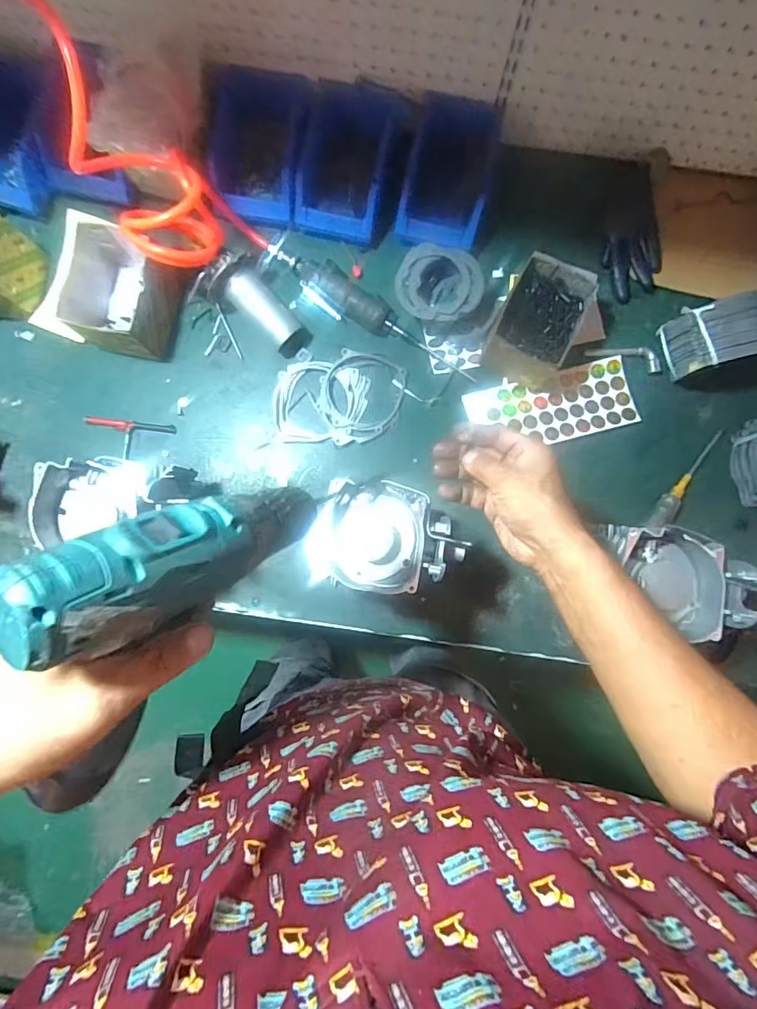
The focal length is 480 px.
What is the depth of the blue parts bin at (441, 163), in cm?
66.9
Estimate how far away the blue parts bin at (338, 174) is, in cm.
67.3
